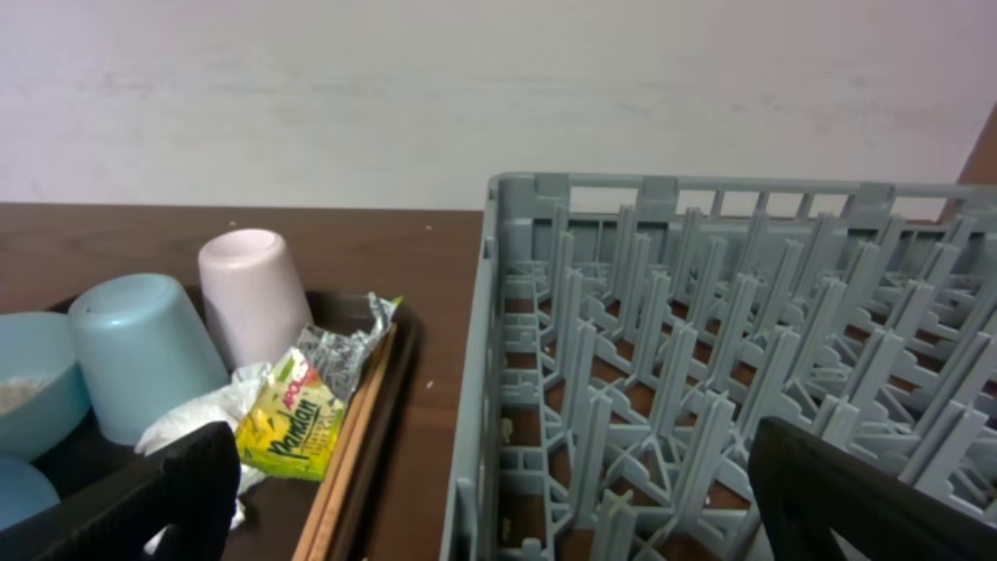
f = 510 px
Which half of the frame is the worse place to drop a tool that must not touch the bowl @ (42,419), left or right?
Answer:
left
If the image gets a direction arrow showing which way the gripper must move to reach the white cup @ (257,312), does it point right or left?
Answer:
left
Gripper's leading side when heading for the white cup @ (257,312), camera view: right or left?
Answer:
left
